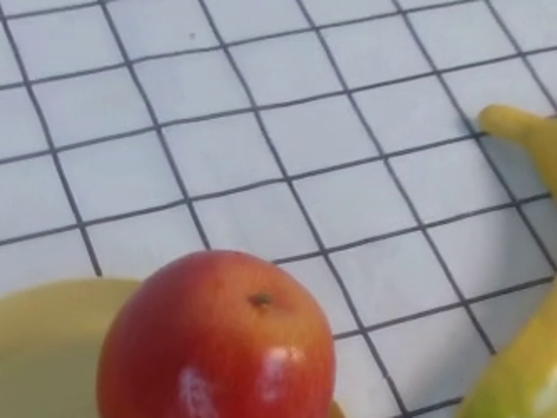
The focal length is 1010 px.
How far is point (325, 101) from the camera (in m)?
0.451
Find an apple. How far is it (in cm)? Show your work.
Position in the image: (216, 353)
Edges: (97, 374), (333, 374)
Size in pixels = 333 - 97 = 236 px
Real size ~ 7.3 cm
Distance = focal length * real size / size in pixels = 1010 * 7.3 / 236 = 31.2 cm
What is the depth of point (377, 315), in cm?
40.1
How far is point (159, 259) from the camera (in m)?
0.408
